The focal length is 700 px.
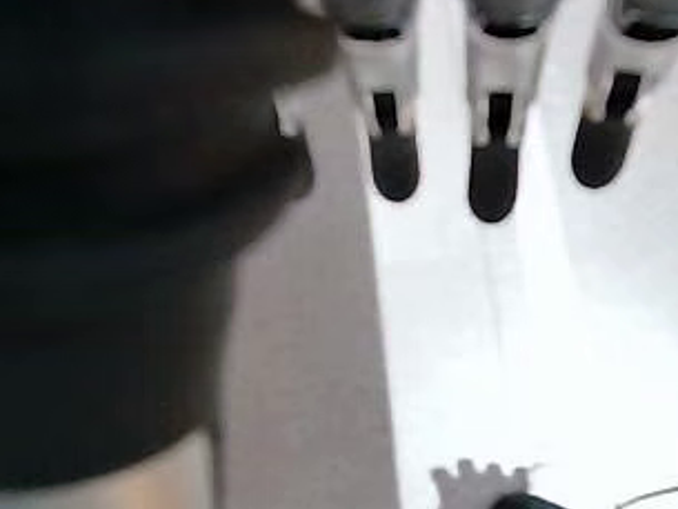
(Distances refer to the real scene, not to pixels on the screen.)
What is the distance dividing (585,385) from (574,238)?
0.474ft

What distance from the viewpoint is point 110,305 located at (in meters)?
0.066

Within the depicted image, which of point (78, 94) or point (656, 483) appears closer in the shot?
point (78, 94)

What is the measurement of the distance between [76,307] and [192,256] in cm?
1.1

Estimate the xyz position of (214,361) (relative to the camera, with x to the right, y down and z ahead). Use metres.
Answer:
(-0.012, 0.011, 0.070)

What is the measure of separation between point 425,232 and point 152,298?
2.134 feet

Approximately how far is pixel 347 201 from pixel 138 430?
0.674 meters

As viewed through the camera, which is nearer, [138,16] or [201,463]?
[138,16]

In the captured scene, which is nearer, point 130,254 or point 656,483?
point 130,254

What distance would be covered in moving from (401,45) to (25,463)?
95 millimetres

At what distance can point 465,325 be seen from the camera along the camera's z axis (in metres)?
0.659

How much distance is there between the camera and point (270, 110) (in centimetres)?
6.9

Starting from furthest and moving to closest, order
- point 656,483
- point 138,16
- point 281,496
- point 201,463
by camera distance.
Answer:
1. point 281,496
2. point 656,483
3. point 201,463
4. point 138,16

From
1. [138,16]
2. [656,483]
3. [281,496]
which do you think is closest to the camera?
[138,16]

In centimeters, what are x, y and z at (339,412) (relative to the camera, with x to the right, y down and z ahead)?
(0.0, 15.0, 65.5)

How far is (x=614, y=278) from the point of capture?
0.644 meters

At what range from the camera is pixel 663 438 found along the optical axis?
577 mm

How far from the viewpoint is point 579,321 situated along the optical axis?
25.03 inches

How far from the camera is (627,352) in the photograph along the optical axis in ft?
2.013

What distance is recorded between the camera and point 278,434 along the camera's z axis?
660 mm

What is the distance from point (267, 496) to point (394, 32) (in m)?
0.580

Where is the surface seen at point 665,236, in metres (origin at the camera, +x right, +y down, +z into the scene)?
(0.306, -0.017, 0.648)

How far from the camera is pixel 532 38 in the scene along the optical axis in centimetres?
13.8
